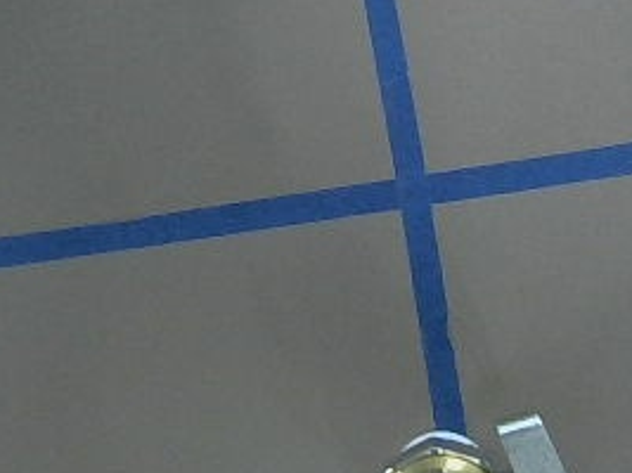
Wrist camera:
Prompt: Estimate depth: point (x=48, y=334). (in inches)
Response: around 14.7 inches

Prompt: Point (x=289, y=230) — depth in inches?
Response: around 14.1 inches

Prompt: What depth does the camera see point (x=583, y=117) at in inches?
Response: around 13.4 inches

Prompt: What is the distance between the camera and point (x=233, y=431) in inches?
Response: around 14.6 inches

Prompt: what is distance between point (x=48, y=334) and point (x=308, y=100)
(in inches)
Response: around 4.6 inches

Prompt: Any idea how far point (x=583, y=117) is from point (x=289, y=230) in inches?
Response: around 4.0 inches

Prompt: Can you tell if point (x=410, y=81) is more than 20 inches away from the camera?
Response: no

